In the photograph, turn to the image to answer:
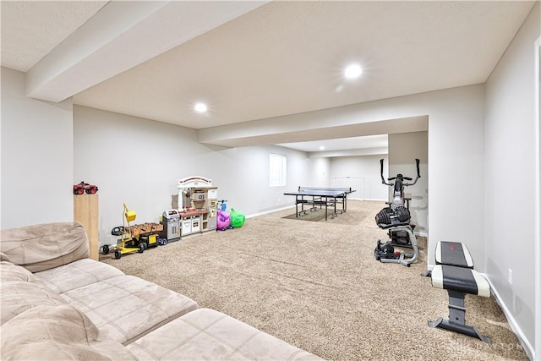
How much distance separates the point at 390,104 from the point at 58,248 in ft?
13.6

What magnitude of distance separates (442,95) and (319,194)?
4.38 metres

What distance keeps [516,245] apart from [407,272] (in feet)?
4.51

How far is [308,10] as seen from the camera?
5.07ft

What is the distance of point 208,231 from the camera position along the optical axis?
524 cm

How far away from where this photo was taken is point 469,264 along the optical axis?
6.81ft

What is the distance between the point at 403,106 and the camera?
10.5ft

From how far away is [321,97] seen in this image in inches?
130

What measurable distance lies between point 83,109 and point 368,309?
15.6 feet

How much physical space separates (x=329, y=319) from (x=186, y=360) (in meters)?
1.38

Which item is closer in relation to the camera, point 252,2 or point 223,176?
point 252,2

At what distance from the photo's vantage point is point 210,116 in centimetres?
433

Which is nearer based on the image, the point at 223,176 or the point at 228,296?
the point at 228,296

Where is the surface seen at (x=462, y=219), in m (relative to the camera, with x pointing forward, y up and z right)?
(2.84, -0.47, 2.33)

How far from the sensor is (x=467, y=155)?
2.81m

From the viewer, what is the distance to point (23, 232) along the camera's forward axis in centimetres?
203

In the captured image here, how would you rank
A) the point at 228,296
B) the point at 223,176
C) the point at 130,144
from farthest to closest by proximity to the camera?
the point at 223,176 → the point at 130,144 → the point at 228,296

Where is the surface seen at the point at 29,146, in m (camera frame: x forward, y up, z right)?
(2.47, 0.36, -2.54)

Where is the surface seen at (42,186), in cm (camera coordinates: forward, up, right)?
(256, -6, -249)

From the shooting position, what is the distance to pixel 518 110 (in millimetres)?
1803

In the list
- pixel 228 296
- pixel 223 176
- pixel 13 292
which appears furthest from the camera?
pixel 223 176

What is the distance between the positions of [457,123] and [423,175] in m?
2.24

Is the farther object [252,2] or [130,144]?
[130,144]
